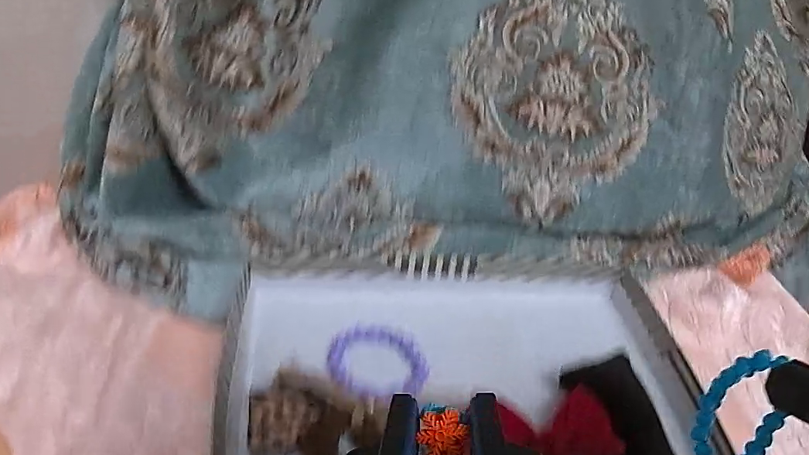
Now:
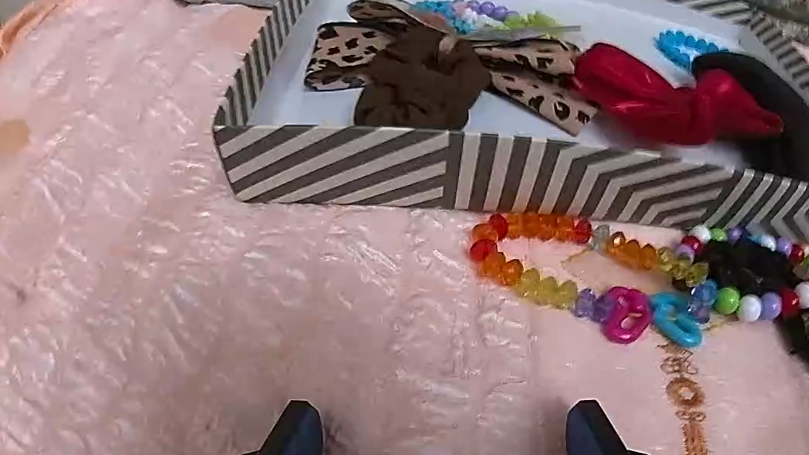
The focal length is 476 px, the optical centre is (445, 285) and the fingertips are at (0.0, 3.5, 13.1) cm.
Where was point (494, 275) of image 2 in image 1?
out of view
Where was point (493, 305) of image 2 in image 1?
out of view
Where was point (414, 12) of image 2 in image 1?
[327, 393]
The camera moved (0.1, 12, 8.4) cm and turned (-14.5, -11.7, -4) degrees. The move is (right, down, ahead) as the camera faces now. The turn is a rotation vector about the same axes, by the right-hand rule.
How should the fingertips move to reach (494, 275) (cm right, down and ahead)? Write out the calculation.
Same point in image 1: out of view, so can't triangulate
Depth by eye ≈ 15.3 cm
Right of the camera = (x - centre x) * depth / focal length = (494 - 445) * 15.3 / 476 = 1.6 cm
Down from the camera = (y - centre y) * depth / focal length = (275 - 285) * 15.3 / 476 = -0.3 cm
From the fingertips = (right, down, depth) - fingertips = (1.6, -0.3, 15.3) - (0.0, 3.5, 13.1) = (1.6, -3.8, 2.2) cm
Between the fingers? no
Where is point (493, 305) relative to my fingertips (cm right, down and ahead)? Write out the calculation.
Same point in image 1: out of view, so can't triangulate
Depth by eye ≈ 14.7 cm
Right of the camera = (x - centre x) * depth / focal length = (493 - 445) * 14.7 / 476 = 1.5 cm
Down from the camera = (y - centre y) * depth / focal length = (305 - 285) * 14.7 / 476 = 0.6 cm
From the fingertips = (right, down, depth) - fingertips = (1.5, 0.6, 14.7) - (0.0, 3.5, 13.1) = (1.5, -2.9, 1.6) cm
Between the fingers? no
